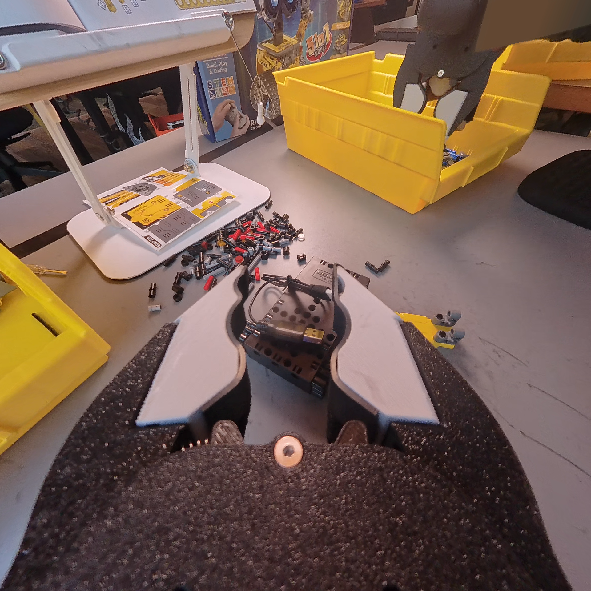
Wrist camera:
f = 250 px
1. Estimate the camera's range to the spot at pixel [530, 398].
I'd say 17.1 cm.
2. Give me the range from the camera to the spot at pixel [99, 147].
It's roughly 204.2 cm from the lens.
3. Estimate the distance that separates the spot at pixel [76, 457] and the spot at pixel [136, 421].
1.2 cm
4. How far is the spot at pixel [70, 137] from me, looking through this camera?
I'd say 143.7 cm.
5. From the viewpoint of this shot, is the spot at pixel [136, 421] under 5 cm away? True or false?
False
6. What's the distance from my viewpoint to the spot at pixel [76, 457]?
That's 5.4 cm.
